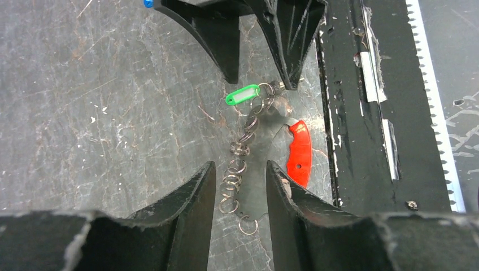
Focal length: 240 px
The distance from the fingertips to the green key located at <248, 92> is 19.7 cm.
